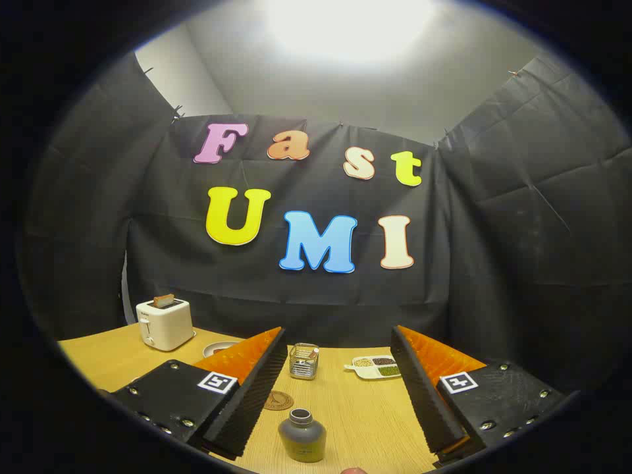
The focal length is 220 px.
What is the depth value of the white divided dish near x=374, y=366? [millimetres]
Around 522 millimetres.
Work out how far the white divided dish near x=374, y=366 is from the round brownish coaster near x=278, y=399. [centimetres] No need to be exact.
Around 32 centimetres.
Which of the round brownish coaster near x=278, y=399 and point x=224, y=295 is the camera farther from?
Point x=224, y=295.
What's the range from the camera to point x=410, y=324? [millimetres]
Around 759 millimetres.
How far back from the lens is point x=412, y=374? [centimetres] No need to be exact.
Around 8 centimetres.
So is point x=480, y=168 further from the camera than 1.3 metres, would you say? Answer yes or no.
No.
